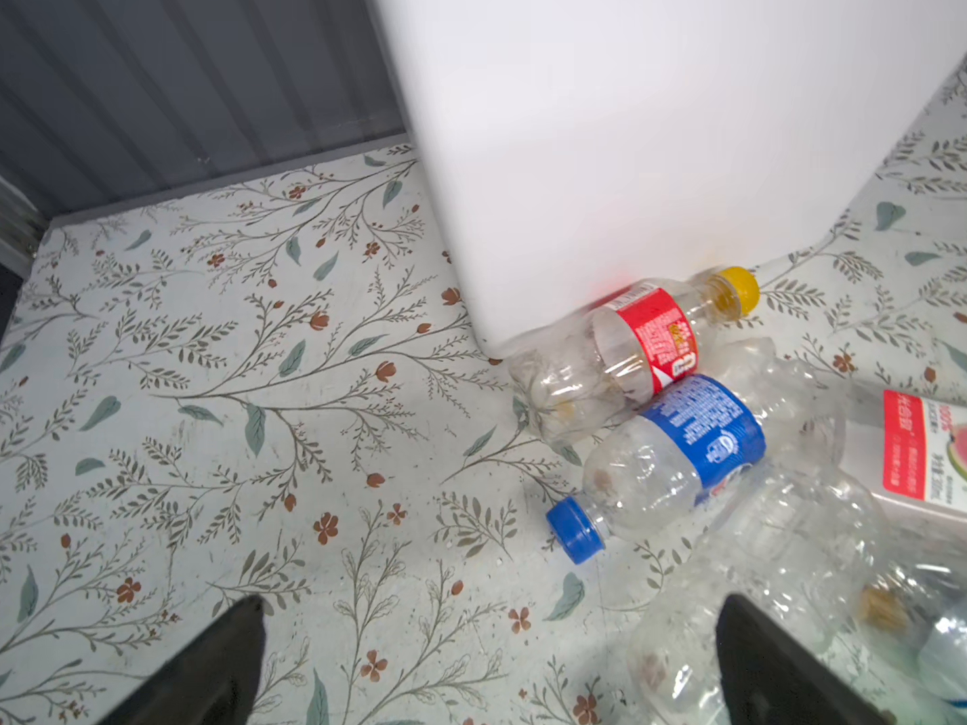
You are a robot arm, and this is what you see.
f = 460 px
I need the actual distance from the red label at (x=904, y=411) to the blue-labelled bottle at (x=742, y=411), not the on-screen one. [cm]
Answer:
Approximately 8.2 centimeters.
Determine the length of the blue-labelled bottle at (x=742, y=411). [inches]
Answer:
Approximately 6.1 inches.
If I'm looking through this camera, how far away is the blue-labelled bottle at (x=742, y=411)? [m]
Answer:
Approximately 0.233 meters.
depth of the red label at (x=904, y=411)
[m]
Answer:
Approximately 0.232 meters.
